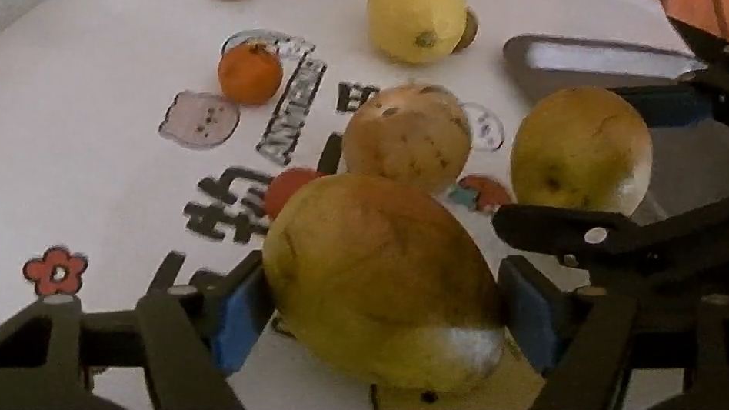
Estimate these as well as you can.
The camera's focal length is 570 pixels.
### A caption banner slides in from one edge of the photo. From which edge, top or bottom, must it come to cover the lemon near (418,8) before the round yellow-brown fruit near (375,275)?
top

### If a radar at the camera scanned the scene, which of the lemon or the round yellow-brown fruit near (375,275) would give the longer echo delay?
the lemon

